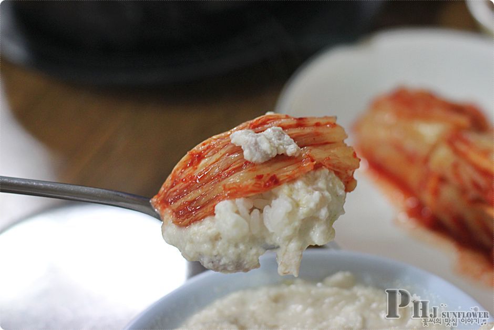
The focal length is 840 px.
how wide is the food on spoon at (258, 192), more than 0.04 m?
Yes.
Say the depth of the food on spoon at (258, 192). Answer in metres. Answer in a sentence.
I'd estimate 0.256 m.
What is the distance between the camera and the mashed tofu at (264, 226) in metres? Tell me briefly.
Somewhere near 0.259 m.
